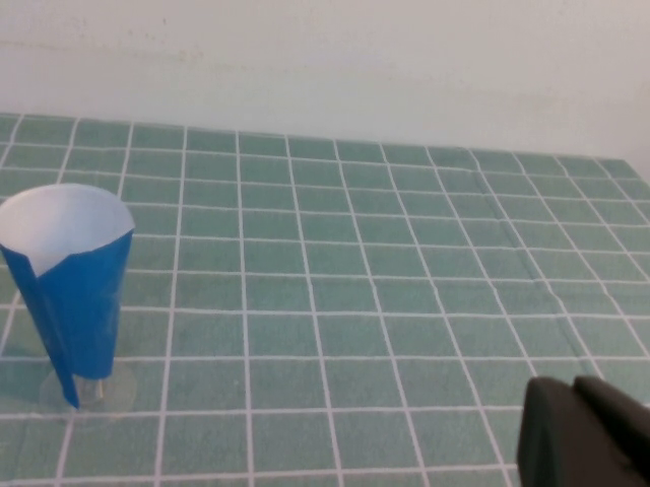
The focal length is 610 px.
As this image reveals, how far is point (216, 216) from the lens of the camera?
0.48 meters

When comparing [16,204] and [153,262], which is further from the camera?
[153,262]

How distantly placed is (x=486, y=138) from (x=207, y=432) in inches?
17.50

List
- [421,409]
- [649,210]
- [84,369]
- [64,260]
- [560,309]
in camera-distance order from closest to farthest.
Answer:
[64,260]
[84,369]
[421,409]
[560,309]
[649,210]

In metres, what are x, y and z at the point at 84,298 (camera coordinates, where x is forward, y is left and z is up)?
(0.264, 0.099, -0.020)

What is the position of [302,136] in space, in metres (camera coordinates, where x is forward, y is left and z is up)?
(0.602, 0.015, 0.115)

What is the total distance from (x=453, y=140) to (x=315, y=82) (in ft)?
0.54

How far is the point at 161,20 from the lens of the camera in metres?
0.52

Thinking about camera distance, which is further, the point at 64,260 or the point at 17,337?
the point at 17,337

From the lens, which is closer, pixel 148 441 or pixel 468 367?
pixel 148 441

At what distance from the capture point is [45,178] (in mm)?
479

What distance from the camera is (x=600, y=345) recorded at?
0.46 m

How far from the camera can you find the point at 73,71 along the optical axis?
1.759ft

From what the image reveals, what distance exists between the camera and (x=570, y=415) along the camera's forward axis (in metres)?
0.10

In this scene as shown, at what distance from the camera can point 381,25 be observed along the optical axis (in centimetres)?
54.4

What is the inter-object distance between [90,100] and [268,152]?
6.48 inches

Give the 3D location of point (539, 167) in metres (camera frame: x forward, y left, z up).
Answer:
(0.641, -0.231, 0.089)

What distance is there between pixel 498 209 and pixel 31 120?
0.42m

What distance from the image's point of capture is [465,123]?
0.63m

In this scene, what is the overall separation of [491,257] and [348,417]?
0.701ft

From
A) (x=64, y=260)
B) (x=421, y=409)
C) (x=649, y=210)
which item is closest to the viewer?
(x=64, y=260)

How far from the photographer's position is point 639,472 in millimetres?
80

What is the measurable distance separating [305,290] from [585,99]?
387 mm
